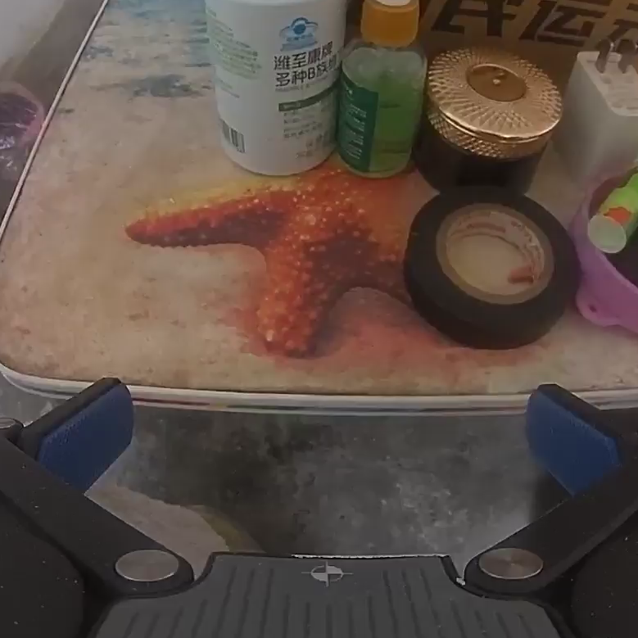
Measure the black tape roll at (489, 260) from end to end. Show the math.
Actual span ≈ 6.4 cm
Edge pixels: (405, 252), (578, 285)
Apparent span = √((578 − 405)² + (285 − 252)²) = 176 px
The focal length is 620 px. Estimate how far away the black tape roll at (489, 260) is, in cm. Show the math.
Depth = focal length × actual span / apparent span = 620 × 6.4 / 176 = 22.5 cm
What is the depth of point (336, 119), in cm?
24.6
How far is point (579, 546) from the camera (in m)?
0.06
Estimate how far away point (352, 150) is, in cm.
24.4
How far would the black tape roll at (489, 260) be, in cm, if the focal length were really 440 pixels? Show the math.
Depth = focal length × actual span / apparent span = 440 × 6.4 / 176 = 16.0 cm
